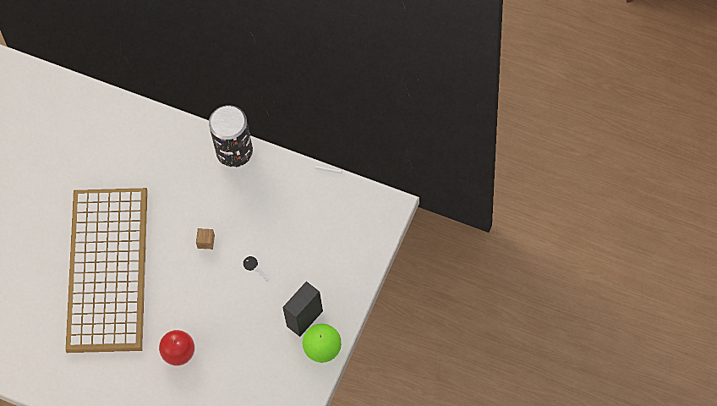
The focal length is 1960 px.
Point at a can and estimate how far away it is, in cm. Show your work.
Location: (231, 136)
Opposite edges: (213, 140), (248, 131)
Size in pixels = sqrt((248 - 213)^2 + (140 - 131)^2) = 36 px
Physical size: about 6.3 cm
Distance = focal length * physical size / size in pixels = 1960 * 6.3 / 36 = 343.0 cm
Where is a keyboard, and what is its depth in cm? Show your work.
Location: (106, 271)
Opposite edges: (69, 269), (144, 271)
Size in pixels = sqrt((144 - 69)^2 + (271 - 269)^2) = 75 px
Physical size: about 13.0 cm
Distance = focal length * physical size / size in pixels = 1960 * 13.0 / 75 = 339.7 cm
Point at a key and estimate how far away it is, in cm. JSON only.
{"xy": [253, 266], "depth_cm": 339.9}
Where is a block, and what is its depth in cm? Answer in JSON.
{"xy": [205, 238], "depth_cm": 339.8}
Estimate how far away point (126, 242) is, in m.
3.413
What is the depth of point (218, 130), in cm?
337.7
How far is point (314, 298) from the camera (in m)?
3.279
